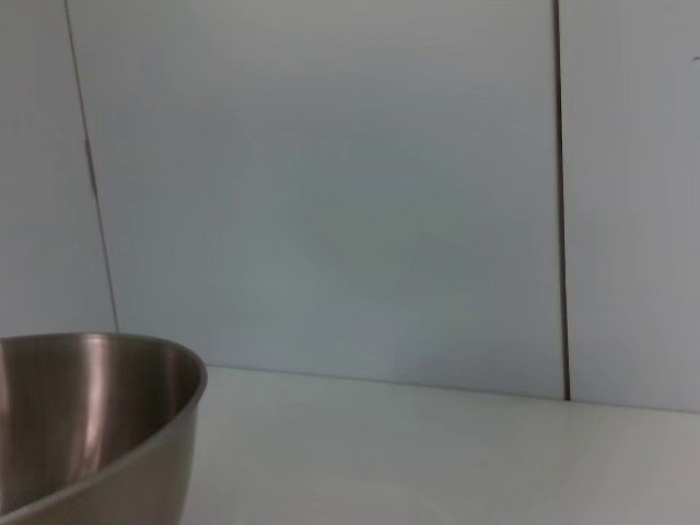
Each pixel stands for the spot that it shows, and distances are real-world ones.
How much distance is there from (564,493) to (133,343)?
0.230m

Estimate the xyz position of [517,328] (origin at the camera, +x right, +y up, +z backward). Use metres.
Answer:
(0.107, -0.043, -0.444)

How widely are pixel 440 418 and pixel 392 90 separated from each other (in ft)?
0.722

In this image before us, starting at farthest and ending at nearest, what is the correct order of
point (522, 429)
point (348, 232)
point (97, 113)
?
point (97, 113)
point (348, 232)
point (522, 429)

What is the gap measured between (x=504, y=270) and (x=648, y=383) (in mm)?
111

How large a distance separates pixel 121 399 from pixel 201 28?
298 mm

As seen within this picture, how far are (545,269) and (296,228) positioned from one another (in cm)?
18.6

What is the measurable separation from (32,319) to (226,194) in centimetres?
28.7

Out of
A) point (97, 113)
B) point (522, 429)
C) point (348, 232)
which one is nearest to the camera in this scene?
point (522, 429)

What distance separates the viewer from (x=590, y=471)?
35.8 centimetres

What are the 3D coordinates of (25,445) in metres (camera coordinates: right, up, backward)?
(-0.166, -0.091, -0.335)

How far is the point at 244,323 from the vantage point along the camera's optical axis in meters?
0.549

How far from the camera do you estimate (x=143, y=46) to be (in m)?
0.532

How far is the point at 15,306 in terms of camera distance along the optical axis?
26.65 inches

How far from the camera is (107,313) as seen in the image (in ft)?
2.038

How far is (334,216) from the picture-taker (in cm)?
48.6

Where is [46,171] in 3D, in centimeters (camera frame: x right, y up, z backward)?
(-28.6, 8.6, -61.6)

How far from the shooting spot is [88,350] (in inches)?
13.42

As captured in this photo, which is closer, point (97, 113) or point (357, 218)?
point (357, 218)

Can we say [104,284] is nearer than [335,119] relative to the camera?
No

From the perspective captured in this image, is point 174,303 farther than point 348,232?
Yes

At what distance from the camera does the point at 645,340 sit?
1.343 feet

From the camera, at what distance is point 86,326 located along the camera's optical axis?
63.8 centimetres
